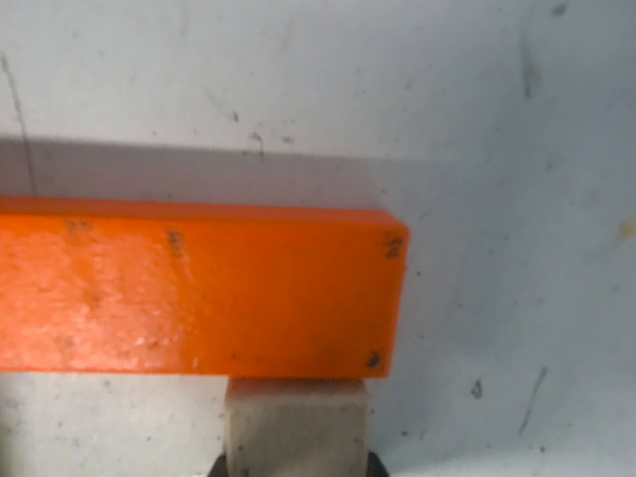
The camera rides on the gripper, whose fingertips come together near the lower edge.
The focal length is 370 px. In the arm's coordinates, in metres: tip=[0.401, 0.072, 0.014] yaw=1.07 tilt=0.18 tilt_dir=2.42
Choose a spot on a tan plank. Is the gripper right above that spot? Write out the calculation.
Tan plank: pixel (298, 431)
Spot straight below the gripper: (289, 468)
Gap right in the image: about 0.001 m
Gap up in the image: about 0.025 m
Image right, in the arm's axes = (cos(yaw), sin(yaw)) = (cos(1.07), sin(1.07)) = (0.480, 0.877)
Image up, in the arm's axes = (-sin(yaw), cos(yaw)) = (-0.877, 0.480)
Move = gap right * image right + gap up * image up = 0.001 * (0.480, 0.877) + 0.025 * (-0.877, 0.480) = (-0.021, 0.013) m
Goal = tip + move = (0.401, 0.072) + (-0.021, 0.013) = (0.380, 0.085) m
Distance to move = sqrt((-0.021)^2 + 0.013^2) = 0.025 m
Lined up (within 0.02 m)? 0.025 >= 0.02, so no
